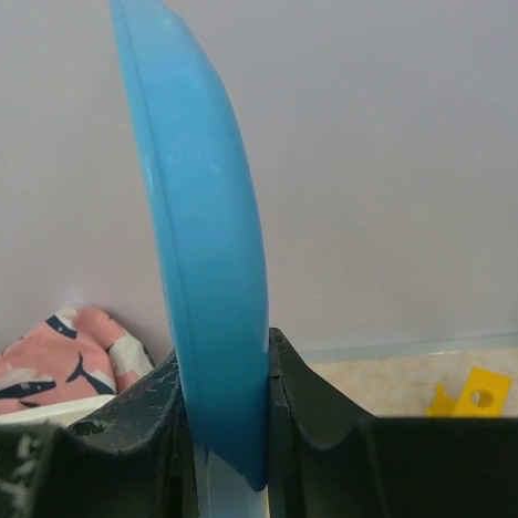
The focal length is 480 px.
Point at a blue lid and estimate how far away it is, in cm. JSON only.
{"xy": [190, 148], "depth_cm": 8.6}
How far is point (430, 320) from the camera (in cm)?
63.7
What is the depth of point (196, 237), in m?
0.09
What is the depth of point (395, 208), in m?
0.53
